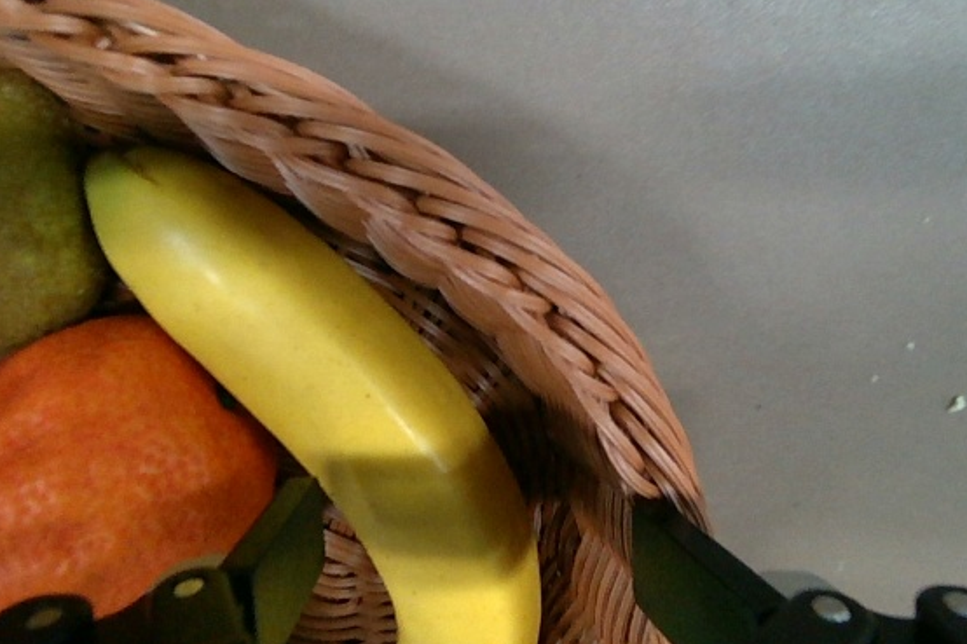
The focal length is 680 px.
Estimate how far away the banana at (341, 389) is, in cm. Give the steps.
Real size ~ 3.8 cm
Edges: (277, 435), (417, 336)
Size in pixels = sqrt((417 - 277)**2 + (435 - 336)**2) = 171 px
Depth = focal length * real size / size in pixels = 680 * 3.8 / 171 = 15.1 cm
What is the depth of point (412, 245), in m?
0.14
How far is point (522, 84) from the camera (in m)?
0.18
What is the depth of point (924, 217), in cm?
18.7
